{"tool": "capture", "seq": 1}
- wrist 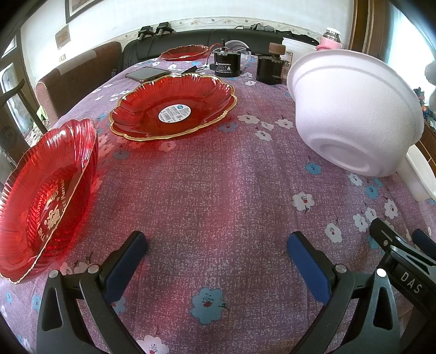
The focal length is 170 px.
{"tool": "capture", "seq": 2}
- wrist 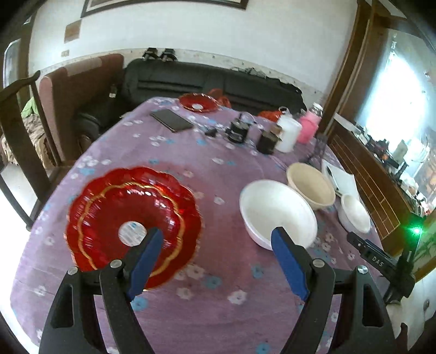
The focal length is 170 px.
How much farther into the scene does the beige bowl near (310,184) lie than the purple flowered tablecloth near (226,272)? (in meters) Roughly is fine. Depth difference is 0.19 m.
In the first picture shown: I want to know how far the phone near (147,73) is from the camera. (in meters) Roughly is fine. The camera is 0.34 m from the phone near (147,73).
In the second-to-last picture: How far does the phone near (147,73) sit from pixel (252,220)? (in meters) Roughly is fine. roughly 0.44 m
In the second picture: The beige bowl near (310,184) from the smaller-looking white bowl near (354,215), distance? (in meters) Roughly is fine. The distance is about 0.18 m.
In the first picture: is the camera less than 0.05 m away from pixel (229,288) no
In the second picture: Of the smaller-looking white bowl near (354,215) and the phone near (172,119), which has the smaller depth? The smaller-looking white bowl, it seems.
